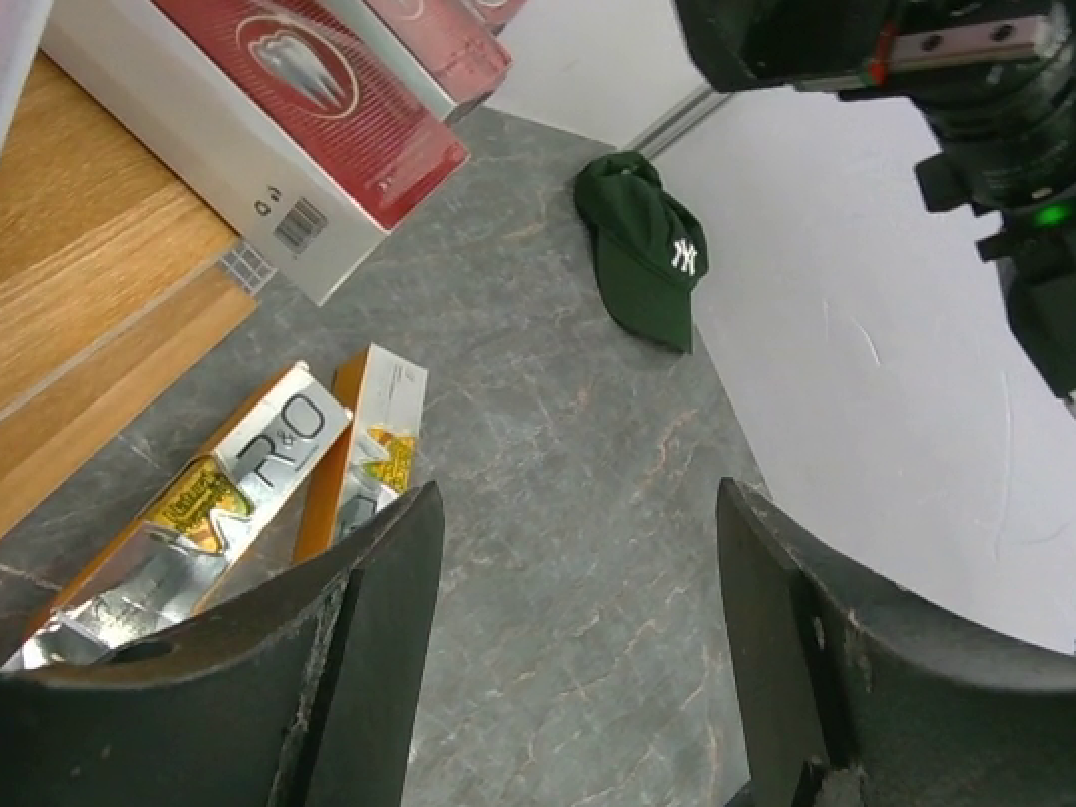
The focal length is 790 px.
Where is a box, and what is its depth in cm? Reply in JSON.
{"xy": [363, 475], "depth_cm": 47.1}
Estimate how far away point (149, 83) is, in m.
0.193
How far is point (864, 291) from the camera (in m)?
0.872
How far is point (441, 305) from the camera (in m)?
0.647
